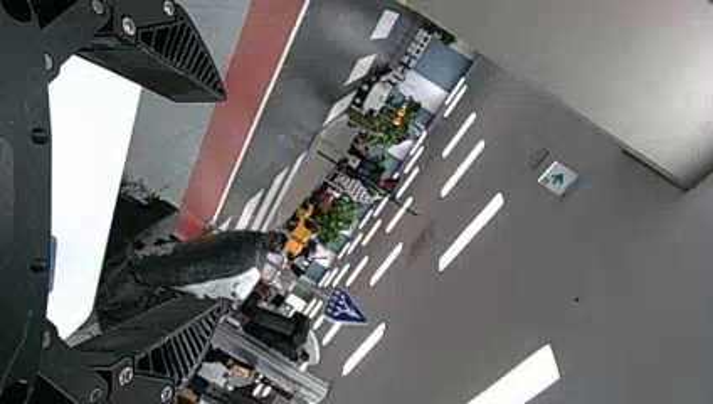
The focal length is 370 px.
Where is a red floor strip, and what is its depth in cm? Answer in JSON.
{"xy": [242, 101], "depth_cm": 298.4}
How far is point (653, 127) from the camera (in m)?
1.886
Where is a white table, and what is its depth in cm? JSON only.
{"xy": [89, 169], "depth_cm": 51.1}
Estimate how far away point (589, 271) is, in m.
2.334
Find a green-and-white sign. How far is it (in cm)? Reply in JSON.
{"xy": [557, 179], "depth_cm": 303.8}
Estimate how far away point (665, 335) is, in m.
1.683
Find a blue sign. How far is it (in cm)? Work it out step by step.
Pixel: (342, 308)
Edges: (325, 306), (357, 306)
Span in pixels = 357 - 325 = 32 px
True span ~ 35.0 cm
Depth = focal length * true span / span in pixels = 370 * 35.0 / 32 = 404.7 cm
